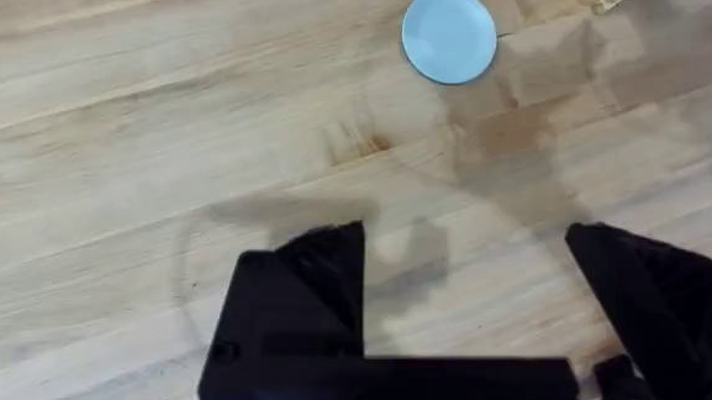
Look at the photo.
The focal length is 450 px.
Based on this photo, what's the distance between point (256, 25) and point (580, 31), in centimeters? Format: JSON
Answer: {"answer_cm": 39.7}
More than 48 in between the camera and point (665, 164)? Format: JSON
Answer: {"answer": false}
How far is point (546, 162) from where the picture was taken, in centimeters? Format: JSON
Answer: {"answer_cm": 53.8}
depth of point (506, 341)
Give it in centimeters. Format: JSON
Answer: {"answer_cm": 51.5}
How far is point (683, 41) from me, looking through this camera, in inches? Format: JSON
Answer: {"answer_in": 22.7}
